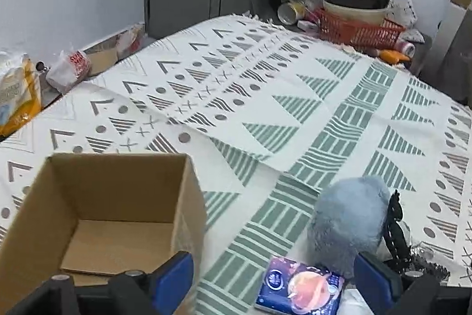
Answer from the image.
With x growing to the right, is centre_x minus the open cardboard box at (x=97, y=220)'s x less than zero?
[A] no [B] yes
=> A
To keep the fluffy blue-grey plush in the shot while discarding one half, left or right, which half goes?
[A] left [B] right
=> A
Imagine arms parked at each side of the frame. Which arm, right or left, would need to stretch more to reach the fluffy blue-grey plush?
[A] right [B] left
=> B
